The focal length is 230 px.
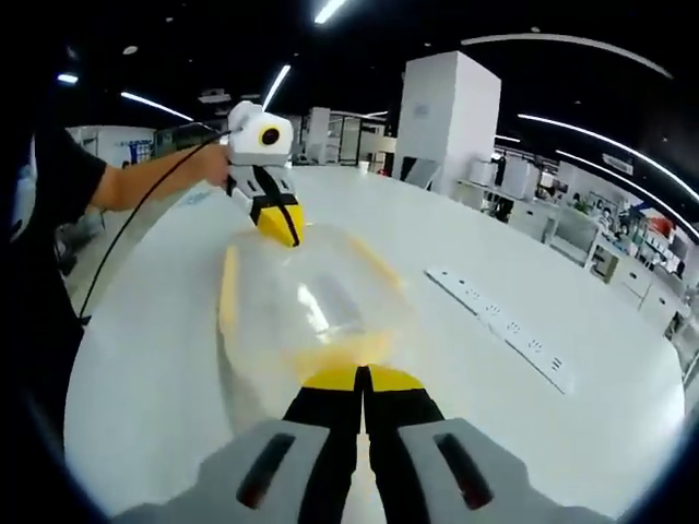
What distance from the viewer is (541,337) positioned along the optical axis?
0.242 meters

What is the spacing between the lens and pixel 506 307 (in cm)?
30.2

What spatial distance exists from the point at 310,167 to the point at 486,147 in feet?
8.868

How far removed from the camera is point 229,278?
6.72 inches

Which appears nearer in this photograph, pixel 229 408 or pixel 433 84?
pixel 229 408

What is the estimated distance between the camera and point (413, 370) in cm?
20.3

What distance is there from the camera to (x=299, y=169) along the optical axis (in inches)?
55.51

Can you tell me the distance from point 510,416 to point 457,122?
3.123 m

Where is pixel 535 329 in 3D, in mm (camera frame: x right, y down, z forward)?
(253, 92, 259)

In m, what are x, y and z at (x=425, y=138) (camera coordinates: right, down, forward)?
(0.856, -1.759, 2.732)

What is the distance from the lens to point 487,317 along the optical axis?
280mm

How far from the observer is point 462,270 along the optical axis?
0.393 metres

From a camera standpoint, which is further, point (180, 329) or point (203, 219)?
point (203, 219)

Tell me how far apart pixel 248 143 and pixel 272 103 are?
6902 mm

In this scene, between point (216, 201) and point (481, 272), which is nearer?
point (481, 272)

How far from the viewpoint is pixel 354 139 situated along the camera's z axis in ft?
19.847

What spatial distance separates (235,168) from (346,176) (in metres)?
1.103
